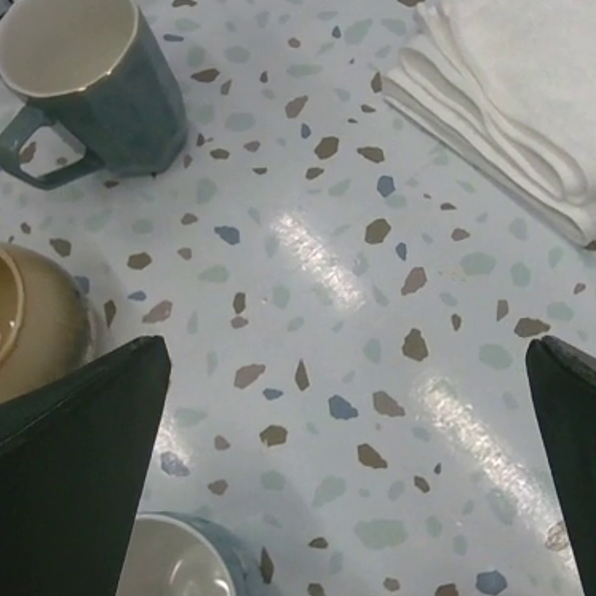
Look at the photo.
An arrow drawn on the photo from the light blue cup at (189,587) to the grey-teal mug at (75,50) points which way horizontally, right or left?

Left.

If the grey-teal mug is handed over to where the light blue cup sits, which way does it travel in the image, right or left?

Right.

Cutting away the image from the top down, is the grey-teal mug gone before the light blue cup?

Yes.

